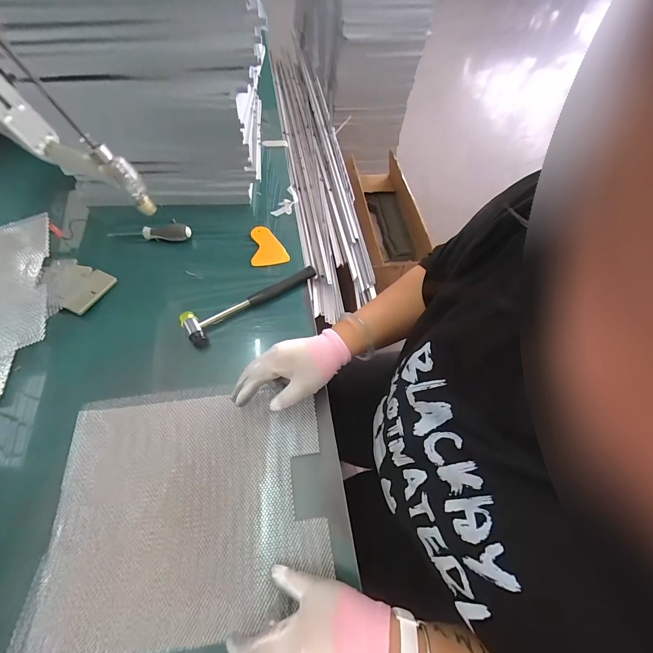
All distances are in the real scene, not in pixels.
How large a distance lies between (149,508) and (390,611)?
298 mm

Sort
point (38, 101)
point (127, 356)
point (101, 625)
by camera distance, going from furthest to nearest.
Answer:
1. point (127, 356)
2. point (38, 101)
3. point (101, 625)

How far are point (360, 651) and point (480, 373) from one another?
27.1 cm

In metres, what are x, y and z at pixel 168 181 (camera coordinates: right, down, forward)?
(-0.305, -0.279, 0.607)

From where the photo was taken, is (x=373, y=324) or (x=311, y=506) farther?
(x=311, y=506)

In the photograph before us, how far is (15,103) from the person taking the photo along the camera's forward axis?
18.8cm

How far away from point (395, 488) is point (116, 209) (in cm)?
73.2

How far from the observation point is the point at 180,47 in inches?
17.15

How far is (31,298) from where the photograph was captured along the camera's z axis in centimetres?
51.8

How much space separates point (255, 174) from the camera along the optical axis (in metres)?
0.629

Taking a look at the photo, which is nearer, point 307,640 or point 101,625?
point 307,640

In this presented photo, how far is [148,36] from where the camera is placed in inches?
16.53

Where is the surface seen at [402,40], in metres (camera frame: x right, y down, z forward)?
(0.277, -1.037, 1.141)

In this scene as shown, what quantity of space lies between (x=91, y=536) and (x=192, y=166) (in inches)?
23.25

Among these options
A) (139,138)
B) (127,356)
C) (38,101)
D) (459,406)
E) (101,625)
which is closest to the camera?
(459,406)

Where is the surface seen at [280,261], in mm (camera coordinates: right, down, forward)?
(-88, -124, 604)

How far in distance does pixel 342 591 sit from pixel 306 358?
0.815ft

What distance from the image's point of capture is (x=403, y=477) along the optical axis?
0.317 metres

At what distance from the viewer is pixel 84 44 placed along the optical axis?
16.71 inches

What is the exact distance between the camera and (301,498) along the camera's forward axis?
1.640ft

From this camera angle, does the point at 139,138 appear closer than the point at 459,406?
No

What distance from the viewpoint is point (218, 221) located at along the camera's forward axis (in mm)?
708

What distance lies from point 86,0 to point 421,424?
2.111ft
